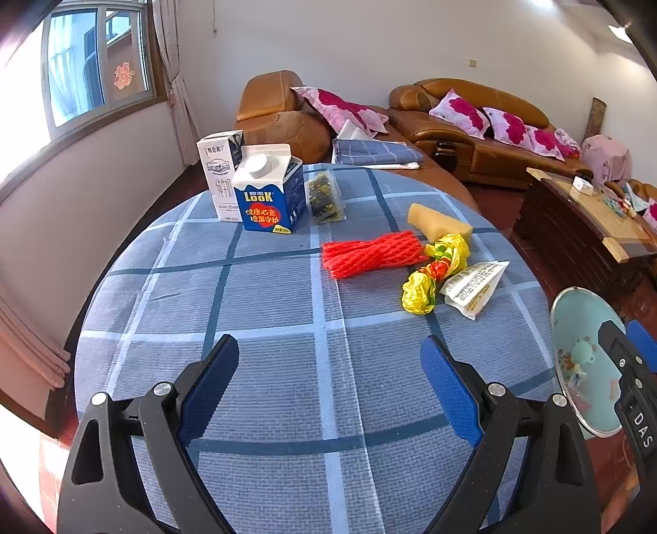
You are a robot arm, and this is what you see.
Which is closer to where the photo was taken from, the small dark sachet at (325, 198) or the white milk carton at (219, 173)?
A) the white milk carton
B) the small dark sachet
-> A
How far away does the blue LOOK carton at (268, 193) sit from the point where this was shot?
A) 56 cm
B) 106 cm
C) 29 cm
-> C
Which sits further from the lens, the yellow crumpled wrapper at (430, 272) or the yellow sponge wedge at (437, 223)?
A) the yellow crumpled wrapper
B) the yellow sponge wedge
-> B
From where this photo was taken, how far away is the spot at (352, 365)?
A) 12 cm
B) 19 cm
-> B
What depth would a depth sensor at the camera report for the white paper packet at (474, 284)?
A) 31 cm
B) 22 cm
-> B
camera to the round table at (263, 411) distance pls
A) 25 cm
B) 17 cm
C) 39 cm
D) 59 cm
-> B
